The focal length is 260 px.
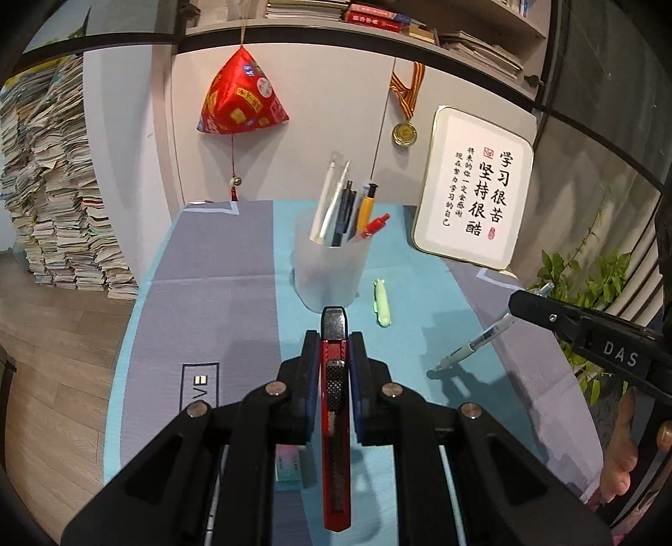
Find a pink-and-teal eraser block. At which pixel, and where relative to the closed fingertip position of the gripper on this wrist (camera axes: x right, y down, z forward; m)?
(288, 466), offset (-0.038, 0.116, 0.028)

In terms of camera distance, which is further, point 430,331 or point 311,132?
point 311,132

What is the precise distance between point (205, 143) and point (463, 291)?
0.63 m

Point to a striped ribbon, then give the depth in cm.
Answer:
(407,103), 50.0 cm

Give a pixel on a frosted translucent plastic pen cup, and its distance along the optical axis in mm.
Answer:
(330, 265), 232 mm

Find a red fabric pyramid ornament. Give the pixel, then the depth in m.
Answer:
(242, 95), 0.350 m

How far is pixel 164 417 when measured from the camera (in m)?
0.16

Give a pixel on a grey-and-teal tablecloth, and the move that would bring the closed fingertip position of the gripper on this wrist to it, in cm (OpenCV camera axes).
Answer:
(202,303), offset (-15.3, -0.2, 13.2)

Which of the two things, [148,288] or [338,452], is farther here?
[148,288]

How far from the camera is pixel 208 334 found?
23.7 centimetres

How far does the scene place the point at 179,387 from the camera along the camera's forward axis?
190 millimetres

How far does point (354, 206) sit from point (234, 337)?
18.1cm

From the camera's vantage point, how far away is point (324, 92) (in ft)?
1.56

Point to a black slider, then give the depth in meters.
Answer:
(335, 403), 0.102 meters

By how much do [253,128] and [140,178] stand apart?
1.047 feet

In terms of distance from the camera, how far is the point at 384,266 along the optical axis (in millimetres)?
352

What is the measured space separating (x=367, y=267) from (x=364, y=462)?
241 millimetres

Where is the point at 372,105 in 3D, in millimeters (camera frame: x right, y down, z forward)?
(82, -398, 510)

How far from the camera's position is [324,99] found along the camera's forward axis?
0.49 meters

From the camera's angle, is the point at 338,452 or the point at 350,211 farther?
the point at 350,211

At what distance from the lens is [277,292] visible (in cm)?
29.3

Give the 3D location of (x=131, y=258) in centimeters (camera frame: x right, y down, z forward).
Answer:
(-65.6, -5.1, 62.6)

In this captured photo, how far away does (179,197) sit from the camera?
0.59 meters
